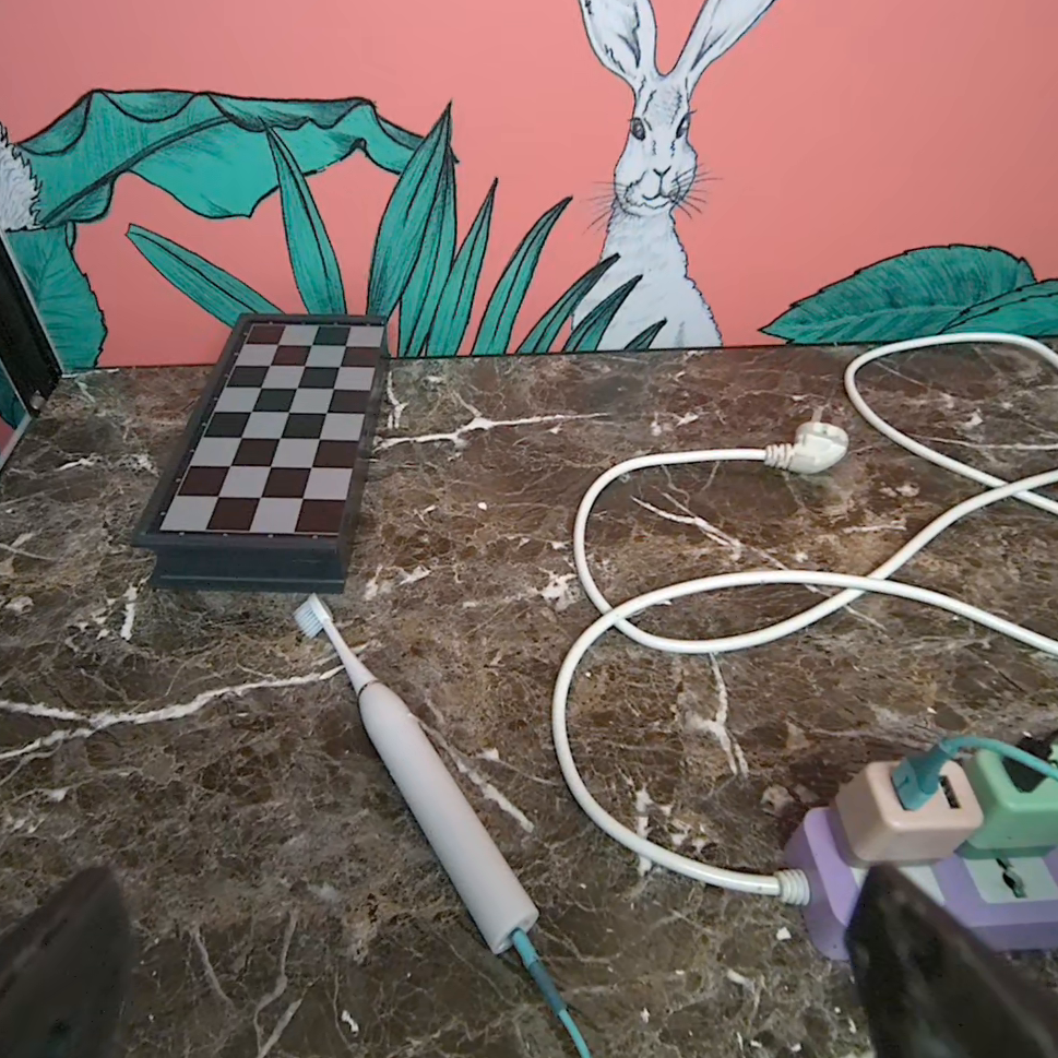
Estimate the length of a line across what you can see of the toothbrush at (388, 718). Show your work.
Real size ≈ 20.5 cm
Edges: (316, 596), (516, 935)
Size in pixels = √((516 - 316)² + (935 - 596)²) = 394 px
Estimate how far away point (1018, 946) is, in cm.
30.9
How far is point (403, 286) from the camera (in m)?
0.628
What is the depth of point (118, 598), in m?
0.457
